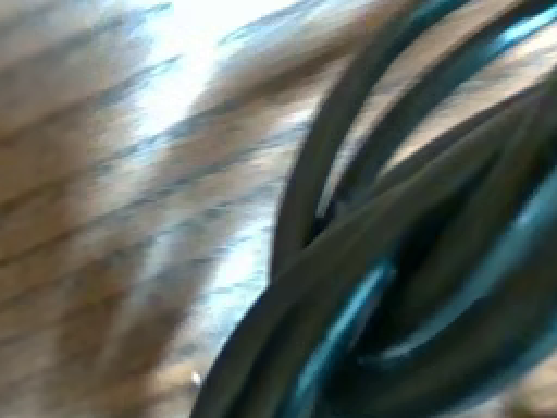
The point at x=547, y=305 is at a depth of 2.4 inches.
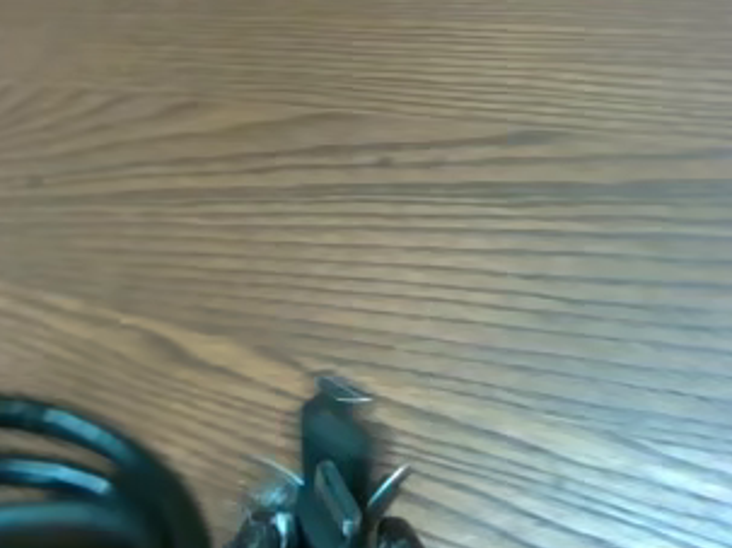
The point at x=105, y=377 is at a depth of 14.0 inches.
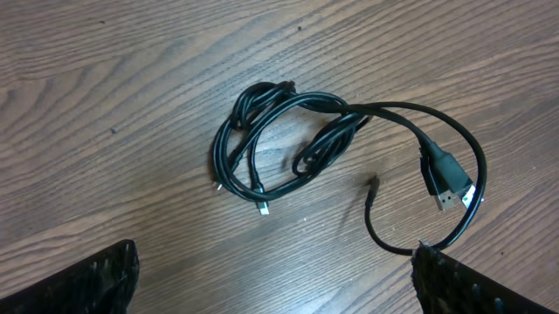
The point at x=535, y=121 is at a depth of 13.3 inches.
